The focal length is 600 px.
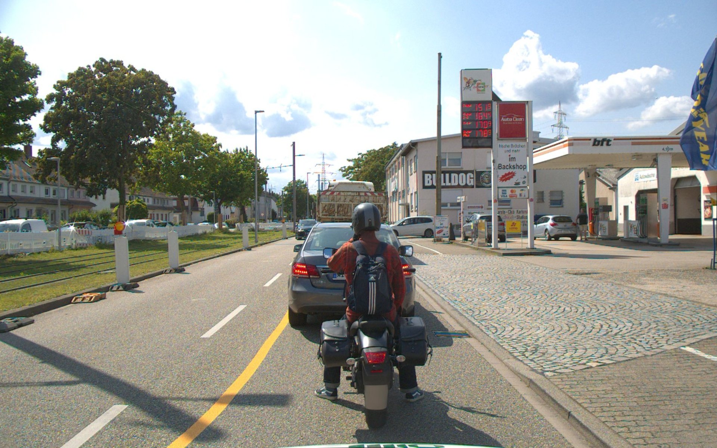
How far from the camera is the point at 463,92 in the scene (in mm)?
25396

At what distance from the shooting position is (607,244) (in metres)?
29.5

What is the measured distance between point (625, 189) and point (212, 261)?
37.9 m

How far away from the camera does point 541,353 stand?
6863 millimetres

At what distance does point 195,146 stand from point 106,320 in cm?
4958

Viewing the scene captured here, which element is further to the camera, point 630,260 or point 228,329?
point 630,260

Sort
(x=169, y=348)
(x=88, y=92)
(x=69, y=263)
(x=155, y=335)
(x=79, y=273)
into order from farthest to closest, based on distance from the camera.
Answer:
(x=88, y=92), (x=69, y=263), (x=79, y=273), (x=155, y=335), (x=169, y=348)

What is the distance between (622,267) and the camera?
16.9m

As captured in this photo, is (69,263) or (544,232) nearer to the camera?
(69,263)

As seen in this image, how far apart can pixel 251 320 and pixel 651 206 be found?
2652 cm

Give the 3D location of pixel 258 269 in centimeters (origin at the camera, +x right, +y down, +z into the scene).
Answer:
(-325, 143, 1847)

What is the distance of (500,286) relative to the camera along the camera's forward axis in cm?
1312

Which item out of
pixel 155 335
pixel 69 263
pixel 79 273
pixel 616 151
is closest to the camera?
pixel 155 335

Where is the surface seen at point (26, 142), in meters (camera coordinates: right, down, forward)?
(-15.54, -3.44, 27.71)

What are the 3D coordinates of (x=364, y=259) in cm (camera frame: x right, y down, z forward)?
(0, 29, 468)

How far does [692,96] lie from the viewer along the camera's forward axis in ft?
56.1

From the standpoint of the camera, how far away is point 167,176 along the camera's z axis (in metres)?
53.7

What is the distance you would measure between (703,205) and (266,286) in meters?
34.2

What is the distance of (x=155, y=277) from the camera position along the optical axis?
55.6ft

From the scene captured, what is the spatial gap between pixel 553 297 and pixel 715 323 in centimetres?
315

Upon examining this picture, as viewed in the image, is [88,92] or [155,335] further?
[88,92]

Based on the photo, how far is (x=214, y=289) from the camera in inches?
528

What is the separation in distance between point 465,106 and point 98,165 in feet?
80.5
